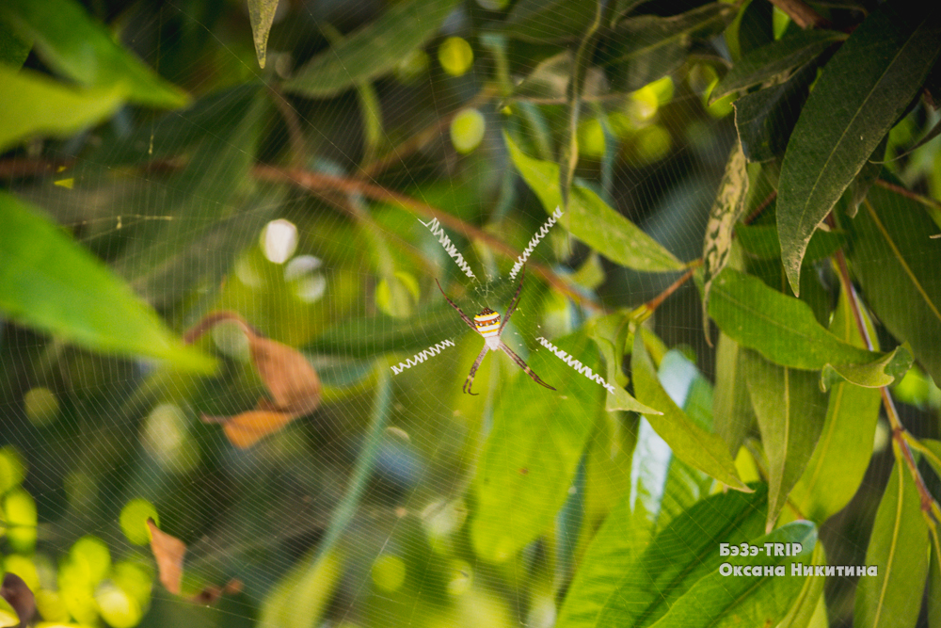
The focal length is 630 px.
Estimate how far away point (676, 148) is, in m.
0.210
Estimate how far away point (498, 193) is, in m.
0.216
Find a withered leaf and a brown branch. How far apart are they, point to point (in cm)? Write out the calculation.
Withered leaf: at (275, 378), depth ≈ 20.6 cm
Brown branch: at (414, 209), depth ≈ 21.8 cm
Offset in the image plane ≈ 7.3 cm
Depth offset = 21.8 − 20.6 = 1.2 cm
Distance = √(offset in the image plane² + depth offset²) = √(7.3² + 1.2²) = 7.4 cm
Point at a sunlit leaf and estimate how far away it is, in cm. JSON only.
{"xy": [839, 436], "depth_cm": 19.0}
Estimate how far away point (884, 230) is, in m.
0.183
